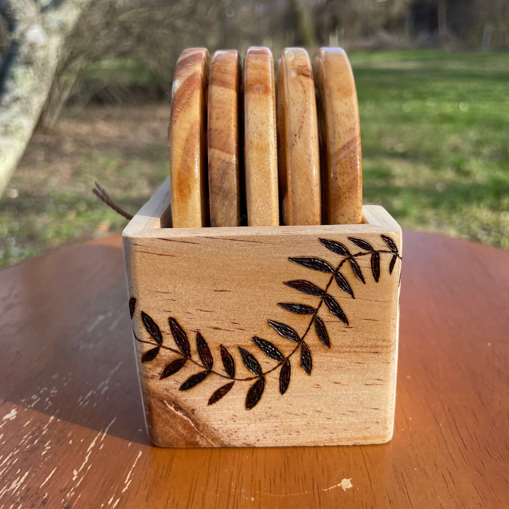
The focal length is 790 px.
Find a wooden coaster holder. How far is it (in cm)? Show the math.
Pixel: (264, 309)
Endpoints: (131, 311), (396, 347)
Apparent span = √((396 - 131)² + (347 - 311)²) = 267 px
Physical span ≈ 7.8 cm
Distance from the camera = focal length × physical span / apparent span = 790 × 7.8 / 267 = 23.1 cm
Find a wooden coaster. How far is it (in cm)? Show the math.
Pixel: (189, 139)
Endpoints: (187, 226), (191, 48)
Apparent span = √((191 - 187)² + (226 - 48)²) = 178 px
Physical span ≈ 5.3 cm
Distance from the camera = focal length × physical span / apparent span = 790 × 5.3 / 178 = 23.5 cm
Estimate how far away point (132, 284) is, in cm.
22.7
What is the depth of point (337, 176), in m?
0.235
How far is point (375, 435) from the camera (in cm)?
24.0
